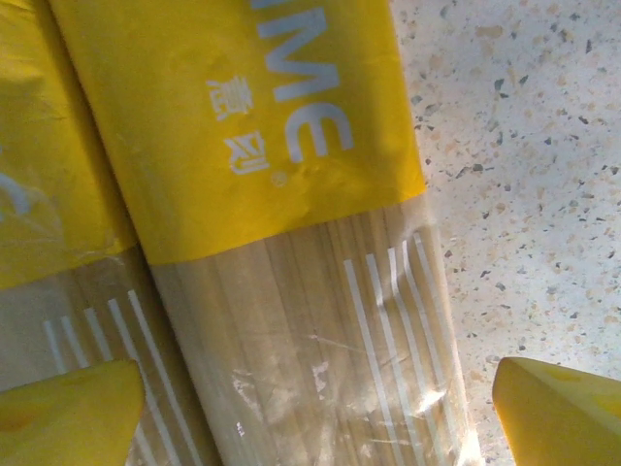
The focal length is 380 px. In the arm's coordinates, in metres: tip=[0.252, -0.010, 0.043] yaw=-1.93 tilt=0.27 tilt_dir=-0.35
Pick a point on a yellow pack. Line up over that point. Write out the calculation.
Yellow pack: pixel (275, 106)
Going straight down, the gripper lands at: (317, 363)
Offset right in the picture ≈ -0.008 m
Offset up in the picture ≈ 0.064 m
Picture right, in the arm's axes = (cos(yaw), sin(yaw)) = (cos(-1.93), sin(-1.93)) = (-0.352, -0.936)
Picture up, in the arm's axes = (-sin(yaw), cos(yaw)) = (0.936, -0.352)
Move = offset right × picture right + offset up × picture up = -0.008 × (-0.352, -0.936) + 0.064 × (0.936, -0.352) = (0.063, -0.015) m
New position = tip + move = (0.252, -0.010) + (0.063, -0.015) = (0.315, -0.025) m
Length of the move = √(0.063² + (-0.015)²) = 0.065 m
Already lined up (within 0.02 m)? 0.065 ≥ 0.02, so no
